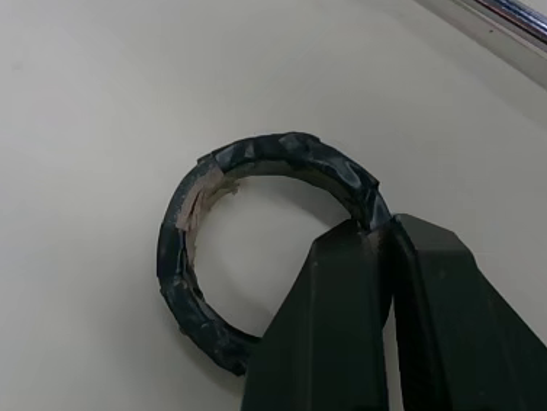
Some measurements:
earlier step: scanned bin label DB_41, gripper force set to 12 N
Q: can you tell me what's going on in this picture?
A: a dark gripper is at a ring wrapped in dark, shiny material, on a plain pale surface.
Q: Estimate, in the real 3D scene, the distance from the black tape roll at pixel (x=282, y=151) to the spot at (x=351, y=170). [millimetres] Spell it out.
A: Twelve millimetres
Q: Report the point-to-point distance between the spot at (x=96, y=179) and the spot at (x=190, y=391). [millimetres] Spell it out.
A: Forty-four millimetres
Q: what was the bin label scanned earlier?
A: the bin label was DB_41.
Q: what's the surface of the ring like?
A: it's wrinkled and uneven, with shiny creases and a rough pinkish-beige patch.
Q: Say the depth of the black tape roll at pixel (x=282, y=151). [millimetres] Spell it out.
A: Ninety-eight millimetres
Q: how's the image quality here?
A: a bit dim and soft
